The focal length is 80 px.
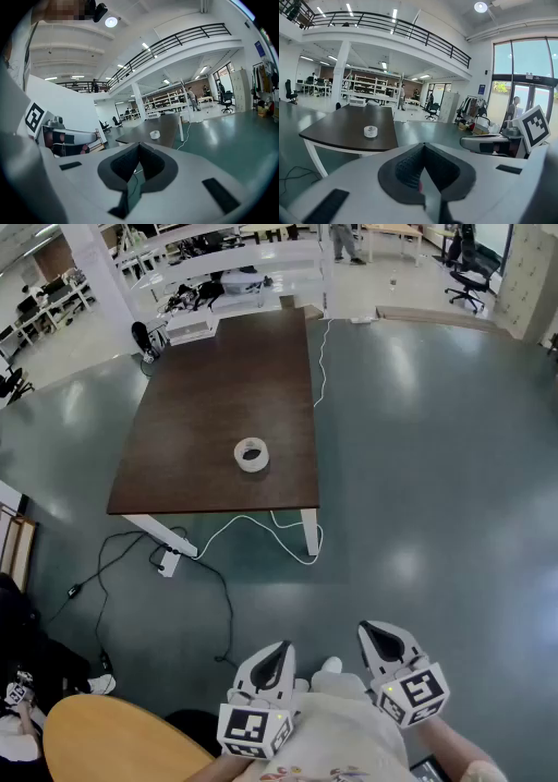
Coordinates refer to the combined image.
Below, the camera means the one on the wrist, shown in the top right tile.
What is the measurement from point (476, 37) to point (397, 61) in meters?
4.79

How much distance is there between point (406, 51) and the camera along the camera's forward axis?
8.142ft

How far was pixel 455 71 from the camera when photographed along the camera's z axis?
352.0 cm

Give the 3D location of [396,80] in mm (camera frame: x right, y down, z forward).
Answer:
(-1965, -2634, 6539)

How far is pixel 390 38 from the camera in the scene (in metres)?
2.06

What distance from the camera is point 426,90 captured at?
639.0 centimetres

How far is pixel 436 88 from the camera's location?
6253mm

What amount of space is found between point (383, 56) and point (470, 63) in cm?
499.7

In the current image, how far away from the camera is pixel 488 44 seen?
2.57 metres

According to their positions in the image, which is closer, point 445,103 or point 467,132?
point 467,132

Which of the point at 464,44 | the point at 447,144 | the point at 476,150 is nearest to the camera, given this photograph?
the point at 476,150

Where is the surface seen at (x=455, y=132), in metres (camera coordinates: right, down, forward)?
(1.619, 0.926, 3.403)

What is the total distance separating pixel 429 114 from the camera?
19.792 feet

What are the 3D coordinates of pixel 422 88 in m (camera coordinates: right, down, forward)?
(0.353, -1.952, 6.554)

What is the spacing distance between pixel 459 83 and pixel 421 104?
3383 millimetres

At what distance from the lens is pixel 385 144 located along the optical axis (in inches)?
23.91

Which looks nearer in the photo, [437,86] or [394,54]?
[394,54]

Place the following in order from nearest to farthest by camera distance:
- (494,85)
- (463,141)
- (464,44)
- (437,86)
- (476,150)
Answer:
(476,150) → (463,141) → (494,85) → (464,44) → (437,86)

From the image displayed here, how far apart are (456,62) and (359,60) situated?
19.323 feet

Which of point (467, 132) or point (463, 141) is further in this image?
point (467, 132)

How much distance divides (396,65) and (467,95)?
15.265 ft

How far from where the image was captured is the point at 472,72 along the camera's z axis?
12.244ft

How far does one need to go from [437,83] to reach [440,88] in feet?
1.77
